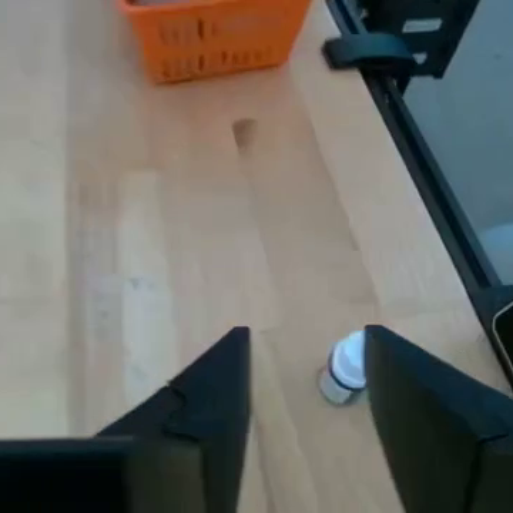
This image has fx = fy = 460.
horizontal and vertical gripper correction for the orange bin at pixel x=205, y=37 (cm; positive means right and up): (-4.2, 8.6)
Up or down in image to aim the fingers at the white cap at pixel x=348, y=369: down
the white cap at pixel x=348, y=369 approach depth from fingertips (cm): 4.6
left or right from the fingertips to the white cap at pixel x=348, y=369: right
